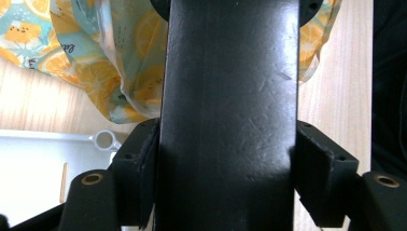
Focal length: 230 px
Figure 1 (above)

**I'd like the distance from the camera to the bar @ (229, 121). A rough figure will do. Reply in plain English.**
About 71 mm.

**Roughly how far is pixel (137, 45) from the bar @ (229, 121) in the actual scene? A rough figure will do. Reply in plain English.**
About 89 mm.

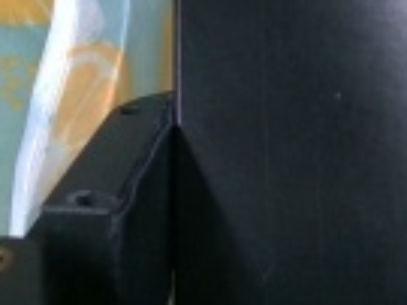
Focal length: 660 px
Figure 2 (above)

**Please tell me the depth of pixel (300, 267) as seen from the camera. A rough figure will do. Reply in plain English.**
Approximately 85 mm.

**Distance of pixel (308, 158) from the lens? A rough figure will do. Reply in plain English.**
87 mm or so.

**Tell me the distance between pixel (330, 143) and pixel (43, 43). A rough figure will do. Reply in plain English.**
Close to 73 mm.

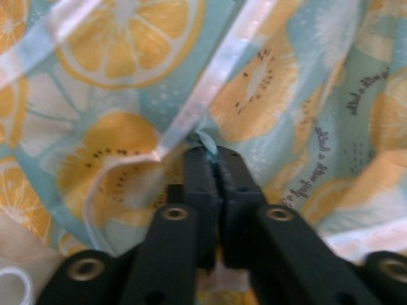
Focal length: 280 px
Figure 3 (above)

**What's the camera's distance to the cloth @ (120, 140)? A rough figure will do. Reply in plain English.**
I'd say 112 mm.

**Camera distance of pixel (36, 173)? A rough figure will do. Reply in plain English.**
I'd estimate 108 mm.

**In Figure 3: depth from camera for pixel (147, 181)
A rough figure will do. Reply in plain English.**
It's roughly 113 mm from the lens.

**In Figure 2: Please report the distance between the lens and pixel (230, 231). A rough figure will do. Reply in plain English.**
87 mm or so.

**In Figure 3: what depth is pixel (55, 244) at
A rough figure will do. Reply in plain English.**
Depth: 114 mm.

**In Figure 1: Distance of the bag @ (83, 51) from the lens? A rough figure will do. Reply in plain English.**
About 145 mm from the camera.

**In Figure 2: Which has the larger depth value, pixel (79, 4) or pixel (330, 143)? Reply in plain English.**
Pixel (79, 4) is further.

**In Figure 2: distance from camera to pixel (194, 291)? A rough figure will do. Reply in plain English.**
It's roughly 86 mm from the lens.

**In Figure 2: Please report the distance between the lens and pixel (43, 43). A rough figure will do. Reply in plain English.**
Pixel (43, 43) sits about 137 mm away.

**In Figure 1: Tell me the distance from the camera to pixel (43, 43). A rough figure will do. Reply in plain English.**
That's 215 mm.

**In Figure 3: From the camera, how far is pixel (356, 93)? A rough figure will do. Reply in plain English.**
127 mm or so.

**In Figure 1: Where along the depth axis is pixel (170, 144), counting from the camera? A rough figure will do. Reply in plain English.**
About 72 mm.

